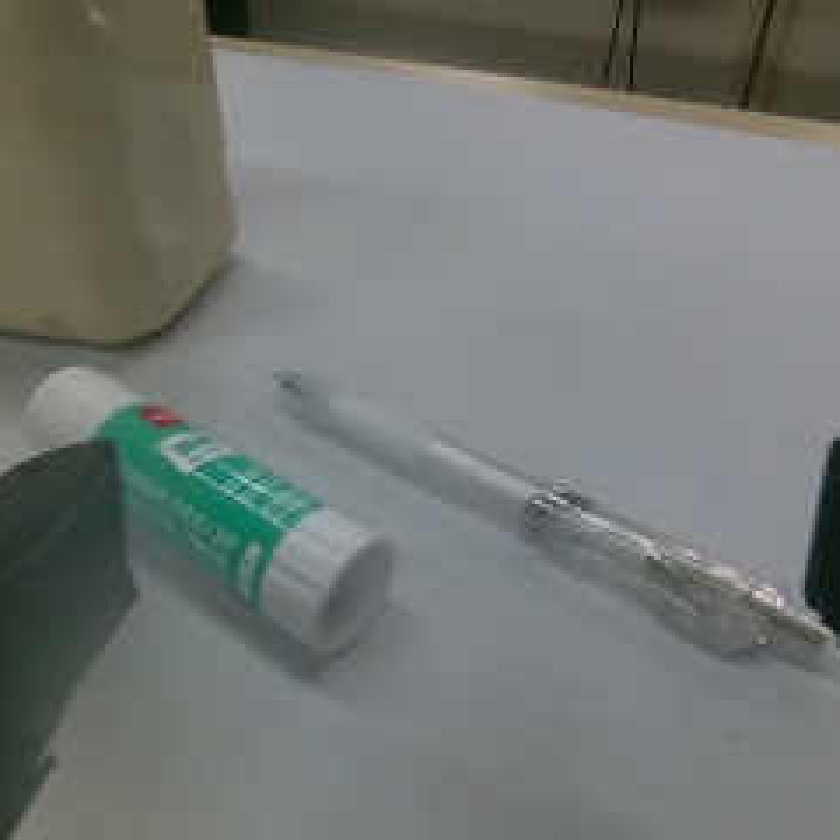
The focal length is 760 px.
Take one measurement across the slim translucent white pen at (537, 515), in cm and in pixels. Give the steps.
Actual size ≈ 14.3 cm
Opposite edges: (282, 387), (820, 657)
Apparent size = √((820 - 282)² + (657 - 387)²) = 602 px
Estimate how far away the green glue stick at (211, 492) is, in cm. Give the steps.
Actual size ≈ 2.3 cm
Opposite edges: (174, 546), (238, 455)
Apparent size = √((238 - 174)² + (546 - 455)²) = 111 px
Distance = focal length · actual size / apparent size = 760 · 2.3 / 111 = 15.7 cm
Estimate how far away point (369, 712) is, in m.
0.142
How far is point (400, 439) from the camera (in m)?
0.195
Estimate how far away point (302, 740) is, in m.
0.138
